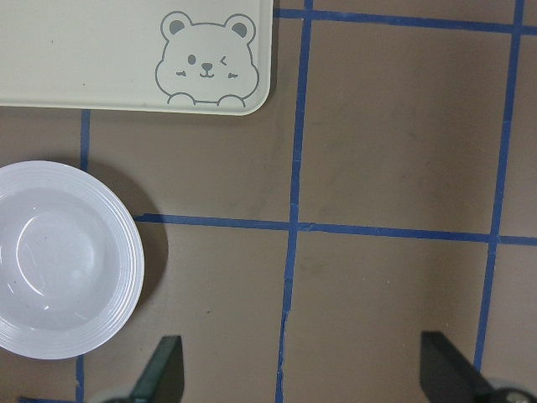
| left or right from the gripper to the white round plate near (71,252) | left |
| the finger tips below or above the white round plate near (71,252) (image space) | below |
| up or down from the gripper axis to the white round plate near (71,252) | down |
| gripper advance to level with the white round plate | 29.0 centimeters |
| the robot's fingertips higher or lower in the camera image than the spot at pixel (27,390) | higher |
